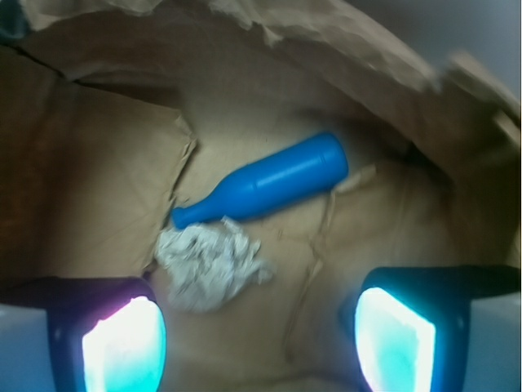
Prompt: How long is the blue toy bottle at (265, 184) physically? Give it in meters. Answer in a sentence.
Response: End to end, the blue toy bottle at (265, 184) spans about 0.110 m.

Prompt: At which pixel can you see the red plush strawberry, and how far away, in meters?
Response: This photo doesn't show any red plush strawberry.

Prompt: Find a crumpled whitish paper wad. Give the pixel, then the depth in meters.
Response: (210, 263), 0.153 m

